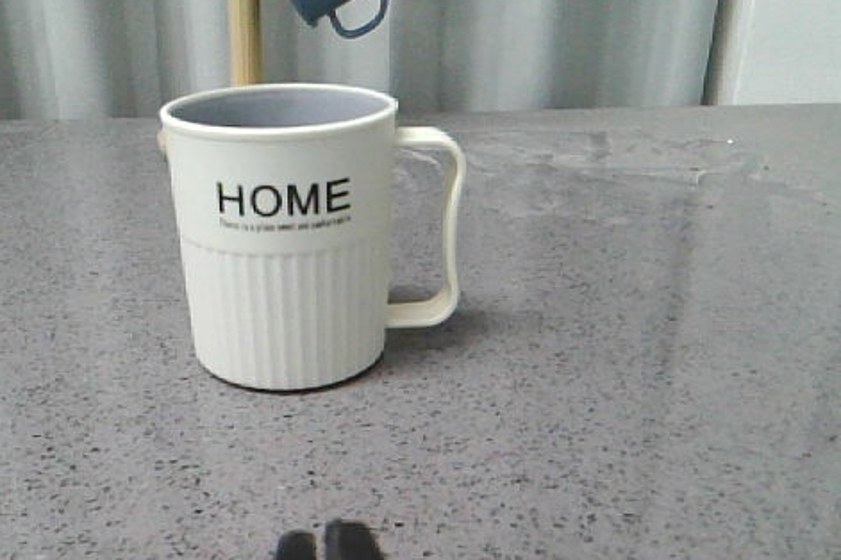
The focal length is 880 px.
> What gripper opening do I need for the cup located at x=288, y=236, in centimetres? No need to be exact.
about 10 centimetres
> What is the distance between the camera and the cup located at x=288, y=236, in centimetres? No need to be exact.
about 29 centimetres
